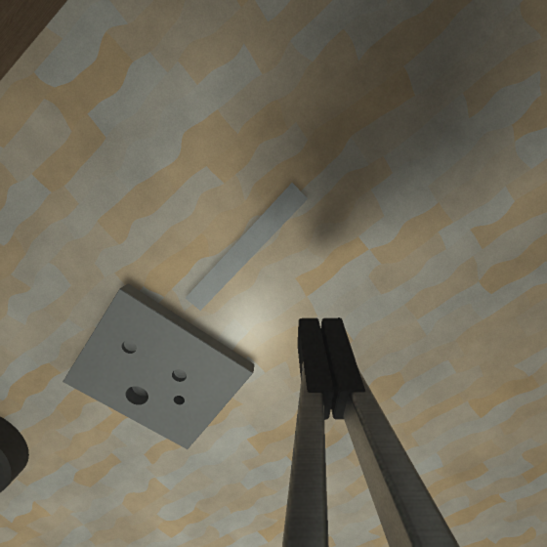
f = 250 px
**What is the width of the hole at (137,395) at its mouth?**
1.9 cm

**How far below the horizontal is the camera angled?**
74 degrees

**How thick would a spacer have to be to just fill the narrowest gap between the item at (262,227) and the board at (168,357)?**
1.6 cm

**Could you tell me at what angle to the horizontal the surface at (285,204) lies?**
0 degrees

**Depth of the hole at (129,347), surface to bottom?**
0.3 cm

